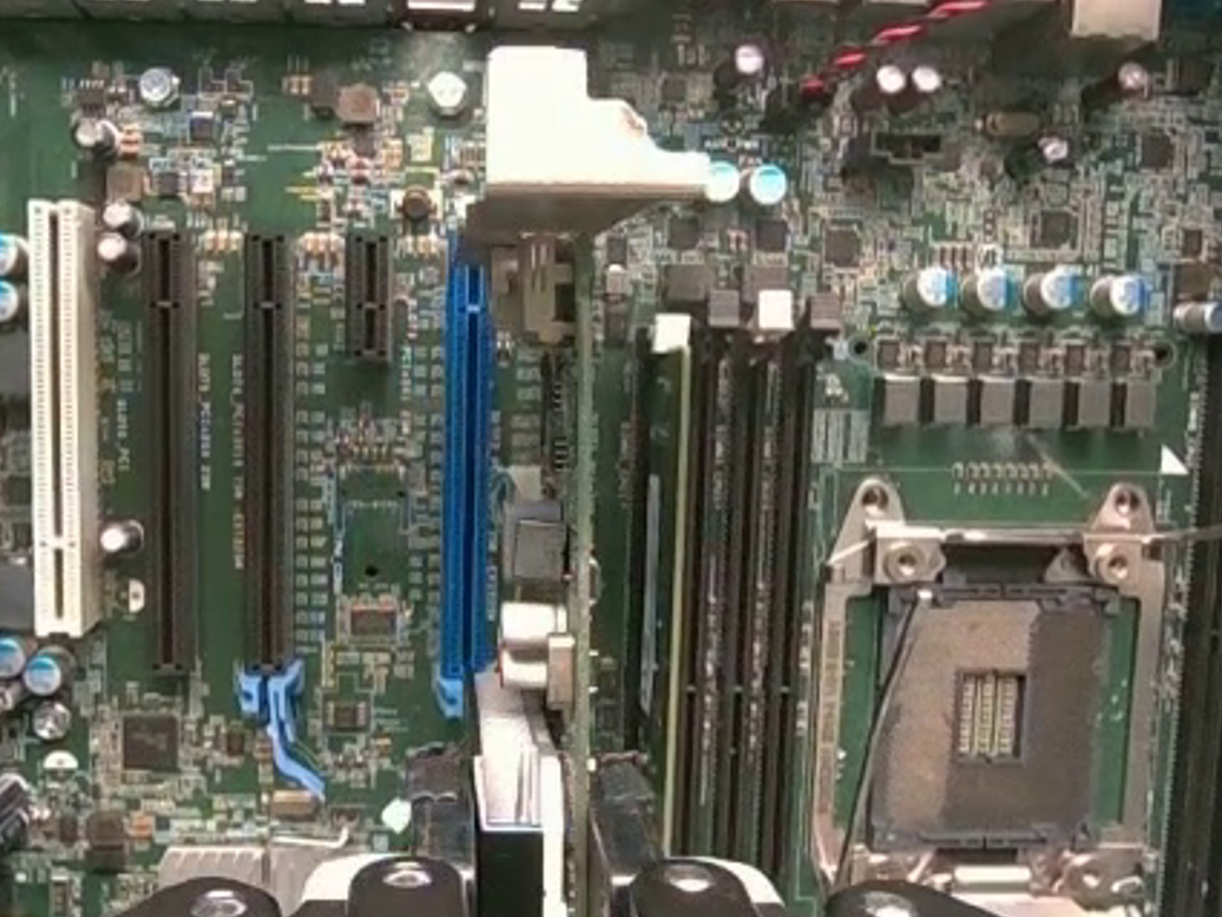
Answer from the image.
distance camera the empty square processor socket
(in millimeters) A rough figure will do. Around 247 mm
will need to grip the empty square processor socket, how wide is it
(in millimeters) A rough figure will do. Around 78 mm
